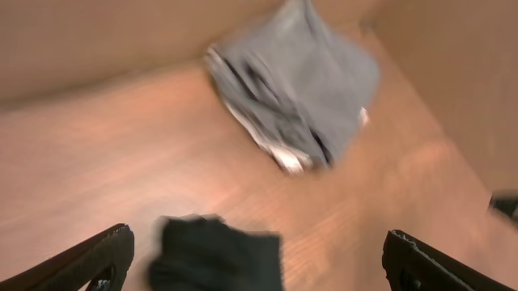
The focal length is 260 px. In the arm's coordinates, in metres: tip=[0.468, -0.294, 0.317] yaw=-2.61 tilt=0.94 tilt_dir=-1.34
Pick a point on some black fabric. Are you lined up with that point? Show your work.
Black fabric: pixel (214, 258)
Spot straight below the gripper: (172, 258)
Error right in the picture ~ 0.052 m
Error up in the picture ~ 0.001 m
Picture right, in the arm's axes = (cos(yaw), sin(yaw)) = (cos(-2.61), sin(-2.61)) = (-0.862, -0.507)
Picture up, in the arm's axes = (-sin(yaw), cos(yaw)) = (0.507, -0.862)
Move = error right * picture right + error up * picture up = 0.052 * (-0.862, -0.507) + 0.001 * (0.507, -0.862) = (-0.044, -0.027) m
New position = tip + move = (0.468, -0.294) + (-0.044, -0.027) = (0.424, -0.321) m
Distance to move = sqrt((-0.044)**2 + (-0.027)**2) = 0.052 m
Lined up (within 0.02 m)? 0.052 >= 0.02, so no
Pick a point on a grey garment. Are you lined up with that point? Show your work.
Grey garment: pixel (295, 76)
Spot straight below the gripper: (172, 258)
Error right in the picture ~ 0.164 m
Error up in the picture ~ 0.303 m
Picture right, in the arm's axes = (cos(yaw), sin(yaw)) = (cos(-2.61), sin(-2.61)) = (-0.862, -0.507)
Picture up, in the arm's axes = (-sin(yaw), cos(yaw)) = (0.507, -0.862)
Move = error right * picture right + error up * picture up = 0.164 * (-0.862, -0.507) + 0.303 * (0.507, -0.862) = (0.012, -0.344) m
New position = tip + move = (0.468, -0.294) + (0.012, -0.344) = (0.480, -0.638) m
Distance to move = sqrt(0.012**2 + (-0.344)**2) = 0.344 m
Lined up (within 0.02 m)? 0.344 >= 0.02, so no
